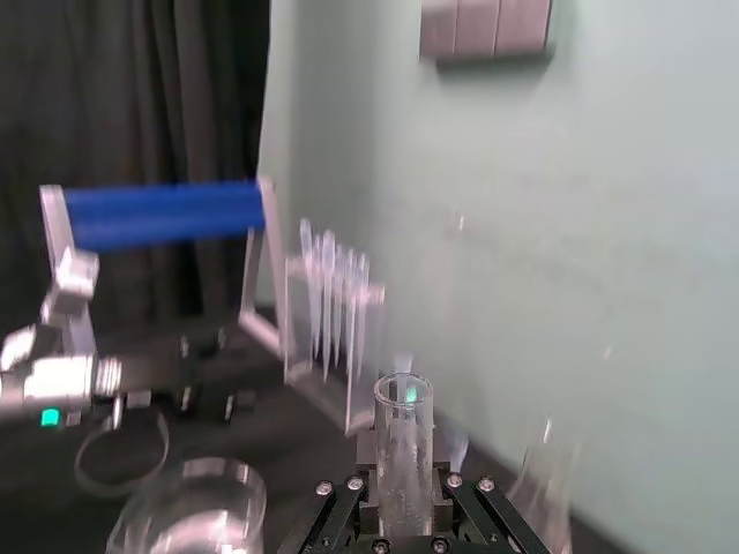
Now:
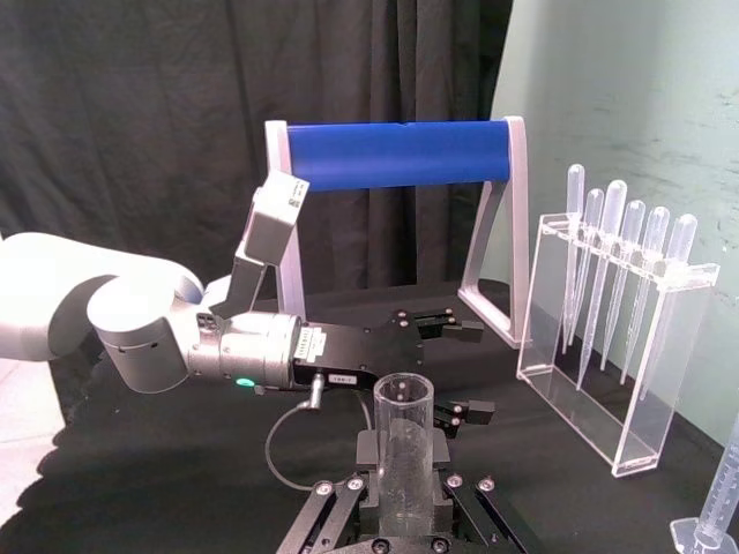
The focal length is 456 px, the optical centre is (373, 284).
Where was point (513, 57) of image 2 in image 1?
[277, 110]
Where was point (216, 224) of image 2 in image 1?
out of view
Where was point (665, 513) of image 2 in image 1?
hidden
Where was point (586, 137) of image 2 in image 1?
[337, 183]
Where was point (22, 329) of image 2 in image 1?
out of view
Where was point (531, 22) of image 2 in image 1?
[289, 84]
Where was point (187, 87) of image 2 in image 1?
out of view
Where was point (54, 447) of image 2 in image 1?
out of view
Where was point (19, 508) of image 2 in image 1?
out of view
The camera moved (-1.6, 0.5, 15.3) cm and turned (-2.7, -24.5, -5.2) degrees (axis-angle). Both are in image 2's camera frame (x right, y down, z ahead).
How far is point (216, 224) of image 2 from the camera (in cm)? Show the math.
Match in image 1: out of view, so can't triangulate
Depth by eye ~ 122.9 cm
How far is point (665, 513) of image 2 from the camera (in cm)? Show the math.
Match in image 1: hidden, so can't triangulate
Depth by eye ~ 35.3 cm
